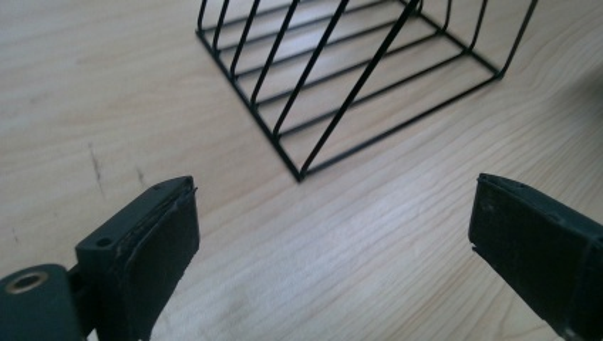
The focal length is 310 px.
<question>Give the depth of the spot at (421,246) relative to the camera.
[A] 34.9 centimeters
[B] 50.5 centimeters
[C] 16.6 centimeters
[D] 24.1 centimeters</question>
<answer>[C] 16.6 centimeters</answer>
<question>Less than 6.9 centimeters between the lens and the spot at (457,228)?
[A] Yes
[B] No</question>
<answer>[B] No</answer>
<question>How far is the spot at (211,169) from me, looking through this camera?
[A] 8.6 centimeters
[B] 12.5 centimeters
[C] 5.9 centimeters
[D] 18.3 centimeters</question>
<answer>[D] 18.3 centimeters</answer>
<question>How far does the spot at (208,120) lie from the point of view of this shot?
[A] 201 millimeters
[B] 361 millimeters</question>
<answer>[A] 201 millimeters</answer>
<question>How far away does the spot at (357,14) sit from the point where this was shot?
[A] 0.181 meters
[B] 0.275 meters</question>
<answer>[B] 0.275 meters</answer>
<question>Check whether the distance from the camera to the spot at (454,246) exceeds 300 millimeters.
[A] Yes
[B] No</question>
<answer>[B] No</answer>
